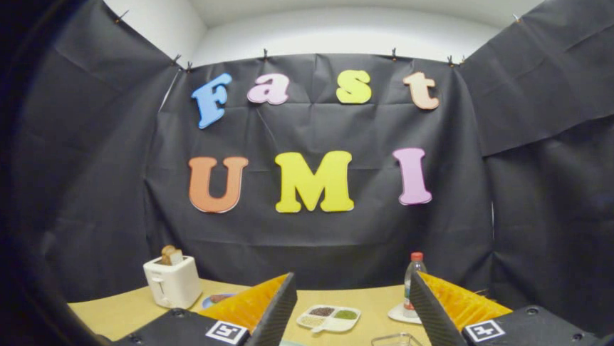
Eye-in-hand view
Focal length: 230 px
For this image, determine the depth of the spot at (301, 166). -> Estimated at 44.4 inches.
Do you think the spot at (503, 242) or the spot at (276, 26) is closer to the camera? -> The spot at (503, 242) is nearer the lens.
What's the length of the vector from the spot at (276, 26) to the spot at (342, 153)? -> It comes to 77.8 inches.
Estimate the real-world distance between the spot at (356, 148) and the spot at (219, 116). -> Around 33.2 inches, point to point.
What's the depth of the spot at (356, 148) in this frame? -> 44.6 inches from the camera.
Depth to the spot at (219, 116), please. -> About 50.9 inches.
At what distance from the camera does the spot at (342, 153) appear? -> 44.4 inches from the camera.
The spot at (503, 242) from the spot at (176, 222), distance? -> The distance is about 66.7 inches.
